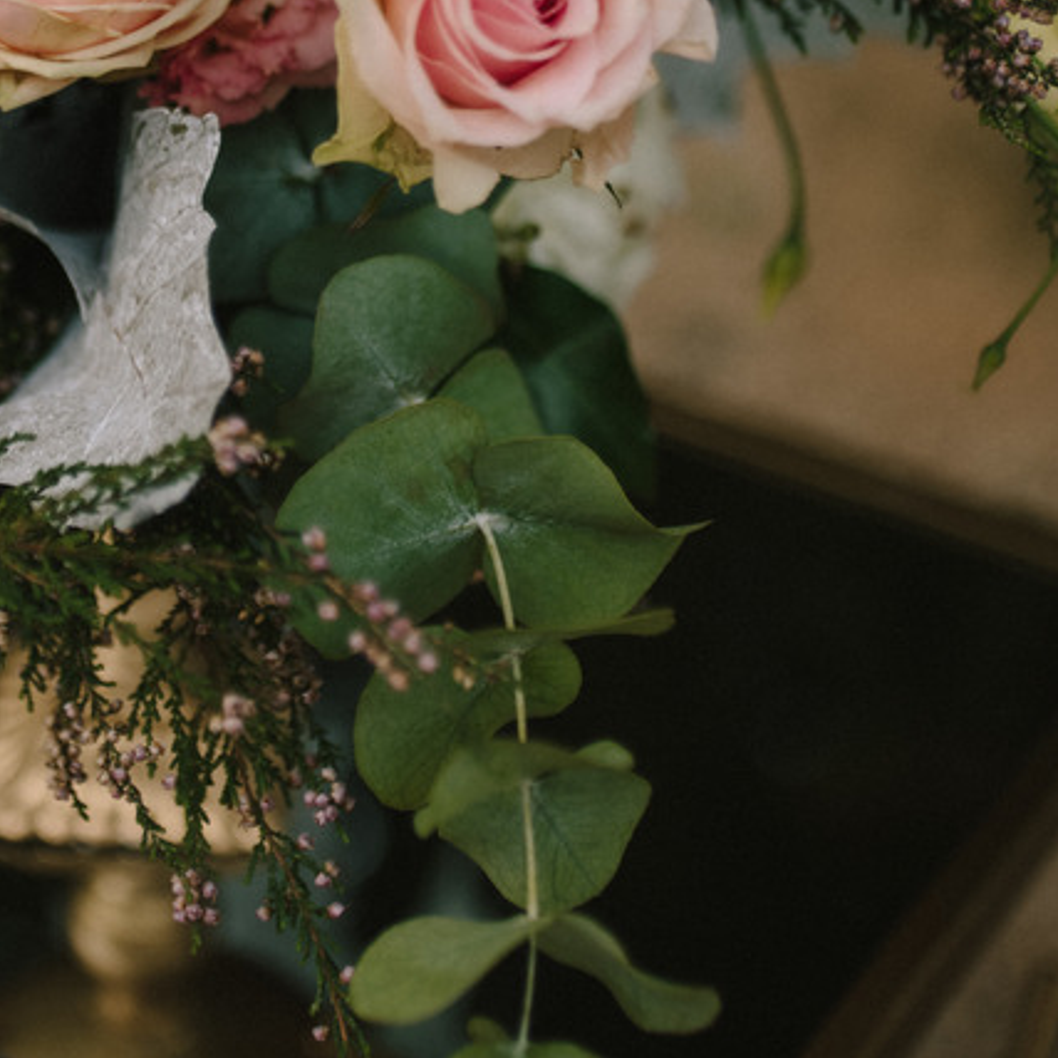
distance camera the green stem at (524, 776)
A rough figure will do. approximately 58 cm
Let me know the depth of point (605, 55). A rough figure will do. approximately 55 cm
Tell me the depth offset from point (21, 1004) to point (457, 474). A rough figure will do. approximately -19 cm
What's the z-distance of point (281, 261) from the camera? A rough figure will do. approximately 66 cm
